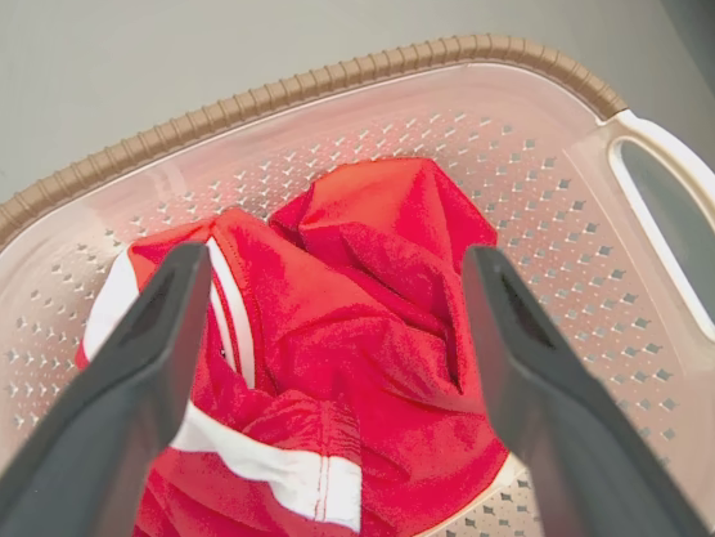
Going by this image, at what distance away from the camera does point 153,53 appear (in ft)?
1.238

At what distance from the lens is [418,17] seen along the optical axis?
41.6 centimetres

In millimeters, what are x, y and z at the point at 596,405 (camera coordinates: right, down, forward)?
(29, 17, 80)

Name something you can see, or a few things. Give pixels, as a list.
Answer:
- clothing (383, 356)
- basket (268, 95)

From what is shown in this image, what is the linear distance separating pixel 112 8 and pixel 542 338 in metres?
0.378

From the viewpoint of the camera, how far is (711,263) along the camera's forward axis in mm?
423

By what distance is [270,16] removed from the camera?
395 millimetres

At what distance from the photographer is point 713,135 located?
0.450 metres

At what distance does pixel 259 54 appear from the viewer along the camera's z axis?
1.278ft

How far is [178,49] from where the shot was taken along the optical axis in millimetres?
381

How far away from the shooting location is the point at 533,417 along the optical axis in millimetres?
85

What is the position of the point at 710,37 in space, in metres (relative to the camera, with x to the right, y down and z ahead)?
(0.259, -0.169, 0.463)
